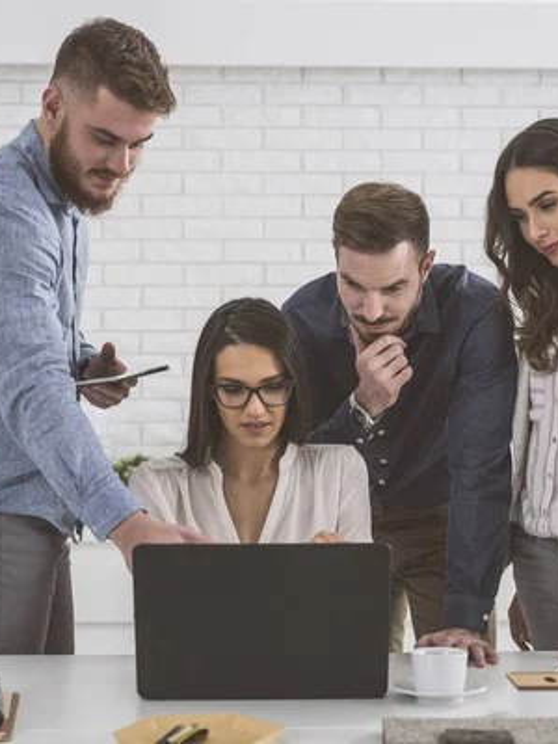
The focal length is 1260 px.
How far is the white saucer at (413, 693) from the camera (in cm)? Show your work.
Opposite edges: (391, 688), (486, 691)
Physical size ≈ 12.6 cm
Size in the image = √((486 − 391)² + (691 − 688)²) = 95 px
Distance from the camera = focal length × physical size ÷ size in the image = 1260 × 12.6 ÷ 95 = 167.1 cm
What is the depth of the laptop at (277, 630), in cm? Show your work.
Opposite edges: (133, 622), (390, 621)
Physical size ≈ 32.4 cm
Size in the image = √((390 − 133)² + (622 − 621)²) = 257 px
Distance from the camera = focal length × physical size ÷ size in the image = 1260 × 32.4 ÷ 257 = 158.8 cm
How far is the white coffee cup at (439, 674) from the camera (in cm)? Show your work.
Opposite edges: (411, 670), (467, 670)
Physical size ≈ 7.2 cm
Size in the image = 467 − 411 = 56 px
Distance from the camera = focal length × physical size ÷ size in the image = 1260 × 7.2 ÷ 56 = 162.0 cm
